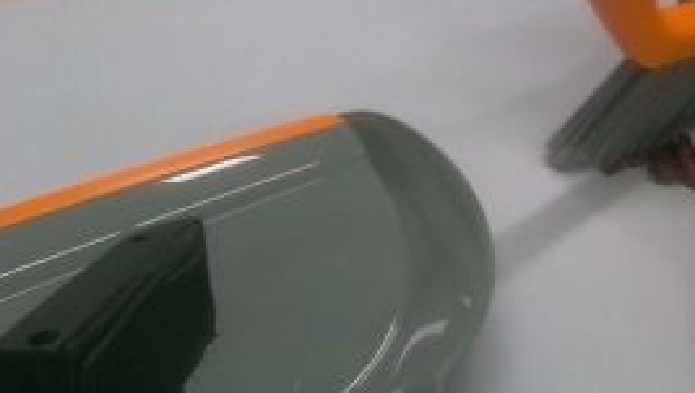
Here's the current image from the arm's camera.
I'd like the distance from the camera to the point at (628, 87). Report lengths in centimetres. 24.5 cm
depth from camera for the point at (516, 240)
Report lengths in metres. 0.220 m
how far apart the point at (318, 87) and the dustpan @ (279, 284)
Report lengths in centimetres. 13.0 cm
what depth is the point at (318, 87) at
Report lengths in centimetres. 29.0 cm
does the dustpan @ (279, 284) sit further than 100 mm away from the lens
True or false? true
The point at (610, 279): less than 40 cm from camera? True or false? true
